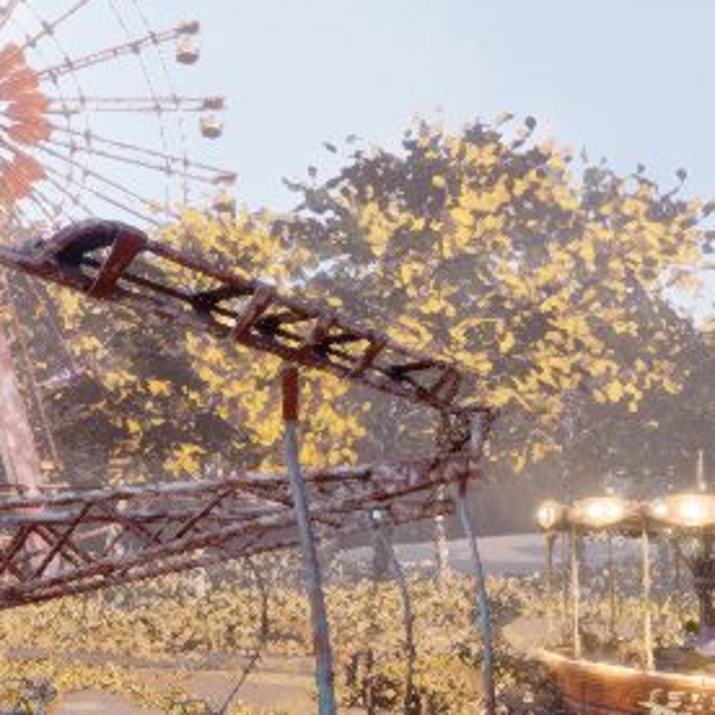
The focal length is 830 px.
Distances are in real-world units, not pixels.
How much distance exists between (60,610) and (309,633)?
1142 centimetres

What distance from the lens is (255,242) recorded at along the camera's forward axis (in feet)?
126

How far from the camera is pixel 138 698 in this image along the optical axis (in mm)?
18326

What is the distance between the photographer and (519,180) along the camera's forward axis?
54590 mm

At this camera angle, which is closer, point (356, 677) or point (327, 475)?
point (327, 475)

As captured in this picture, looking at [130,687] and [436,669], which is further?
[436,669]

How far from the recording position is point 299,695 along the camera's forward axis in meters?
20.4

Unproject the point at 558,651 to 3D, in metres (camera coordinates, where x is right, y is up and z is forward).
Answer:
(5.16, -7.88, 22.62)

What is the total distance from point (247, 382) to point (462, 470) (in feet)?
103

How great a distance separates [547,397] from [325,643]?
177 ft

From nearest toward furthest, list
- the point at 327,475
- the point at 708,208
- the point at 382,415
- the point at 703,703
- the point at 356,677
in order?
the point at 327,475
the point at 703,703
the point at 356,677
the point at 382,415
the point at 708,208

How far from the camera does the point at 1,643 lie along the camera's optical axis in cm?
3015

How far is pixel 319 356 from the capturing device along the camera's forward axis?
2925 mm

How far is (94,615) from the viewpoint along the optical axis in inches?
1360

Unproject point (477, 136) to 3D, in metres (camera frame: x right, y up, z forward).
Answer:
(6.95, 13.50, 53.55)

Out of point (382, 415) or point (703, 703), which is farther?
point (382, 415)

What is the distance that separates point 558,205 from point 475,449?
7029cm

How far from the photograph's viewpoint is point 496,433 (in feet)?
232

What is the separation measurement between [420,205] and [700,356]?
2633 cm

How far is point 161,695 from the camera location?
62.1 feet

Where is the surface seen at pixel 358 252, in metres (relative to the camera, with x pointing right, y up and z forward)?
(-0.30, 6.29, 51.66)

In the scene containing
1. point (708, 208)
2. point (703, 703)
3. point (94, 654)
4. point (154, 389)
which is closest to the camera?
point (703, 703)

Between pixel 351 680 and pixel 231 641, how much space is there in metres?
14.1
